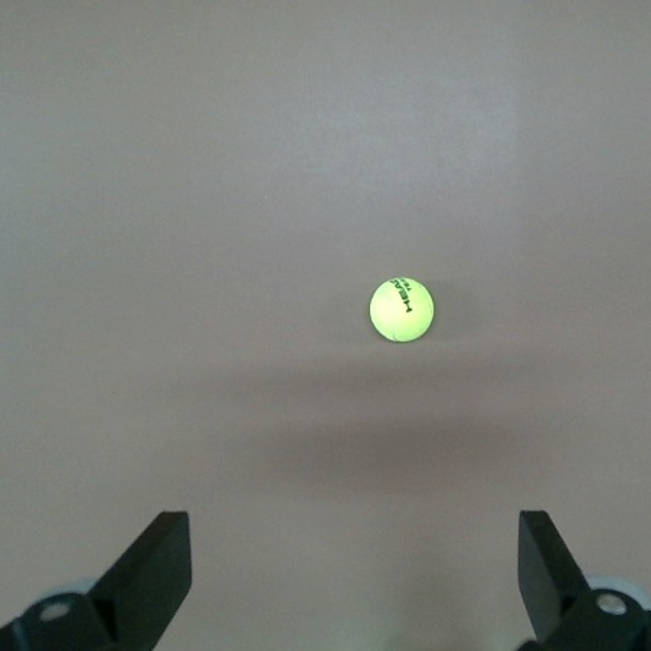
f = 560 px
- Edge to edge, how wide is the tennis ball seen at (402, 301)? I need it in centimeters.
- around 6cm
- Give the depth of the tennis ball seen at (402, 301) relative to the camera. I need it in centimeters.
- around 56cm
